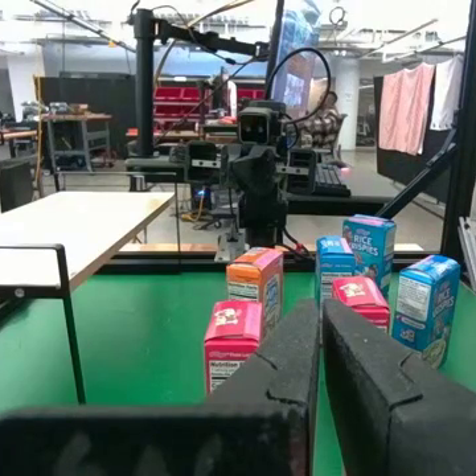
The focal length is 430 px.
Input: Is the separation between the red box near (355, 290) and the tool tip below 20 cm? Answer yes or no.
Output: no
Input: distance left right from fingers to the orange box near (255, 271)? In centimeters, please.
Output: 3.4 to the left
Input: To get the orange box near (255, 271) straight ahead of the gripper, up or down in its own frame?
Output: down
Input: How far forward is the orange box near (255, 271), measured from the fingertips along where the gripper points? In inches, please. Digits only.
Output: 9.8
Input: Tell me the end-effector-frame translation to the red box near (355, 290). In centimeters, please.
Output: 5.7 to the right; 12.3 down; 26.3 forward
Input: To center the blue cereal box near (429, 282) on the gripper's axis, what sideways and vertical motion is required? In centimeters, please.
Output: 13.9 to the right; 13.1 down
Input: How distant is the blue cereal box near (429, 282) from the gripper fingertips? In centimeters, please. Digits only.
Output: 35.5
